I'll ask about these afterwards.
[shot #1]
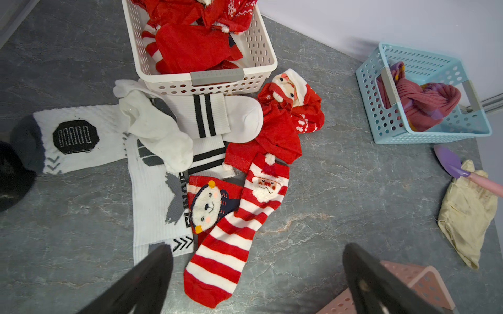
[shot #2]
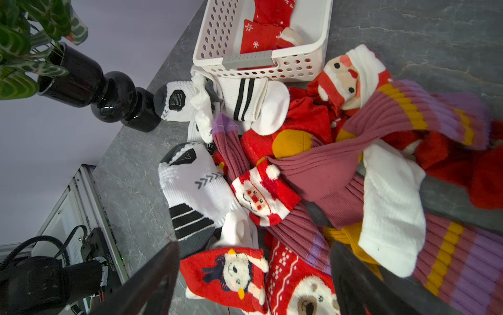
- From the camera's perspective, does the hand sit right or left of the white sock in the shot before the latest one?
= right
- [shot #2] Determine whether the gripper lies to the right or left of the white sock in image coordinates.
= left
